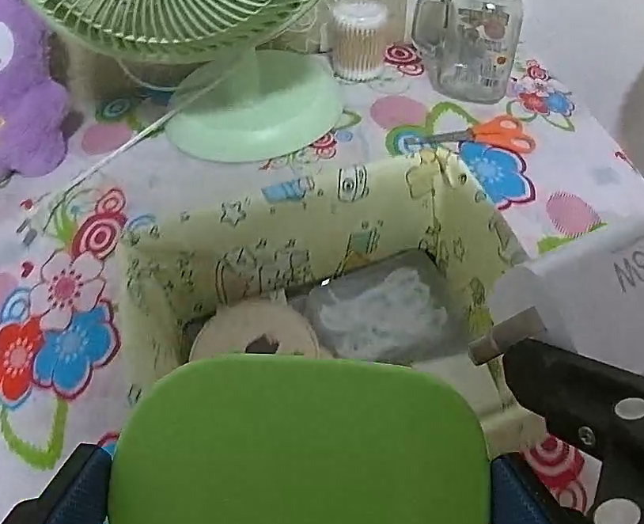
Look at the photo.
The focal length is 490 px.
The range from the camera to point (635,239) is 0.117 meters.
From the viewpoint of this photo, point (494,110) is 0.461 meters away.
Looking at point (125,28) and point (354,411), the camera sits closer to point (354,411).
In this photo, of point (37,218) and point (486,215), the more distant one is point (37,218).
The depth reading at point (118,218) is 0.383 meters.
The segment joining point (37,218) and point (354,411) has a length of 0.393 meters.
